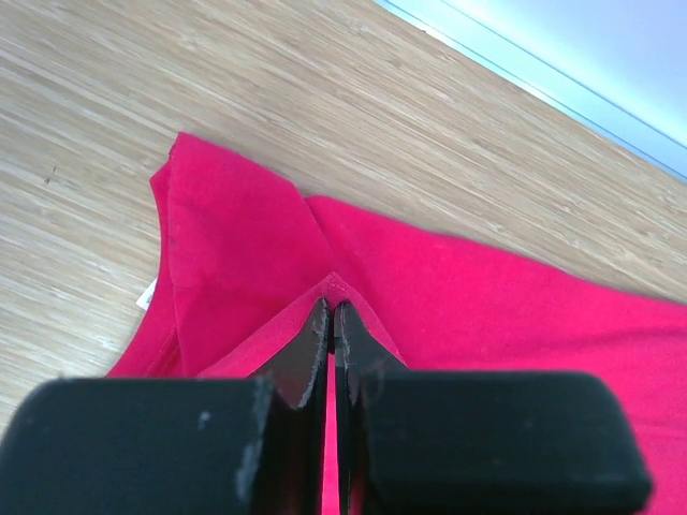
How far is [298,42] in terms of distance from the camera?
280 mm

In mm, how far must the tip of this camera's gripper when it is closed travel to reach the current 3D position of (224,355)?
138

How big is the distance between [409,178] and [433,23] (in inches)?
4.59

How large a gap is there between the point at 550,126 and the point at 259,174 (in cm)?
21.7

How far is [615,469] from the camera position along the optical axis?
0.098ft

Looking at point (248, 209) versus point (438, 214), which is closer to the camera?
point (248, 209)

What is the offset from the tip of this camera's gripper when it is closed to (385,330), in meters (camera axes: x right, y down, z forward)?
(0.031, 0.029, 0.133)

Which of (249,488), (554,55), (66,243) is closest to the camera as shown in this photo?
(249,488)

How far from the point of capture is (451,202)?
29.8 centimetres

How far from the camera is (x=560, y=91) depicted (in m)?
0.32

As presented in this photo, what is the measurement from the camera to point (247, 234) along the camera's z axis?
264 millimetres

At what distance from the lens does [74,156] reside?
0.840 ft

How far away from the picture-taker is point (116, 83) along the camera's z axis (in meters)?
0.26

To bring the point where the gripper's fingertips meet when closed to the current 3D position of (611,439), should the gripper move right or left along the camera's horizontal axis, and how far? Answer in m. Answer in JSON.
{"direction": "right", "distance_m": 0.023}

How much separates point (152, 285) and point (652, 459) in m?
0.39

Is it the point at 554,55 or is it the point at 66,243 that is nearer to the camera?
the point at 66,243

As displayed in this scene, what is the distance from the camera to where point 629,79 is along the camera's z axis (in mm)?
307

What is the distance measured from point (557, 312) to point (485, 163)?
0.12 meters

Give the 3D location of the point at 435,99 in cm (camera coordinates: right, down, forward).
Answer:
(6.4, -11.4, 29.7)

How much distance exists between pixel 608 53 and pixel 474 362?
0.24 m

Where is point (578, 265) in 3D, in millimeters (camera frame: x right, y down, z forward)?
(176, 4, 316)

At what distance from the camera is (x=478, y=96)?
0.991 feet

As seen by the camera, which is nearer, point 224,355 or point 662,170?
point 224,355

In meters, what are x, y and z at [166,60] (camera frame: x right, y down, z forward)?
(-0.113, -0.127, 0.266)

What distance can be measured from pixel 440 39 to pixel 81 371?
329mm

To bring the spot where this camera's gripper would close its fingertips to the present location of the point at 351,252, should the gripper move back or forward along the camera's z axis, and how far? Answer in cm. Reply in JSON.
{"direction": "forward", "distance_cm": 12.9}

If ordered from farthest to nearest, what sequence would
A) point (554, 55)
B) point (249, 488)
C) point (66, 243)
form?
point (554, 55), point (66, 243), point (249, 488)
